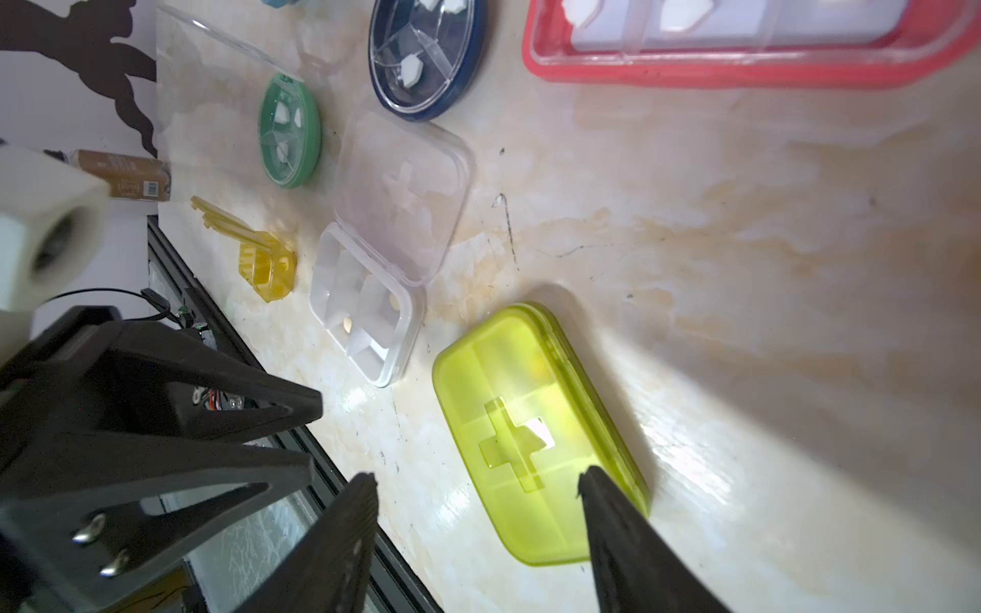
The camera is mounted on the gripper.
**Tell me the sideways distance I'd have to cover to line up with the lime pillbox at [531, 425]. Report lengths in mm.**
21 mm right

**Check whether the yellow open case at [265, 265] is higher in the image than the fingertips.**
yes

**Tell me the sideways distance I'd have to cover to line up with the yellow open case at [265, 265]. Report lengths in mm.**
183 mm left

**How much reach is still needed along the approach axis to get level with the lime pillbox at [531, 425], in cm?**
roughly 5 cm

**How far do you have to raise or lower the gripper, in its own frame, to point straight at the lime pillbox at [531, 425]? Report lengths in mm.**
23 mm down

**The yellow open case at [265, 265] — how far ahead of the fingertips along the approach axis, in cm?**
roughly 21 cm

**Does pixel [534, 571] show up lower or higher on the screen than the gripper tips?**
lower

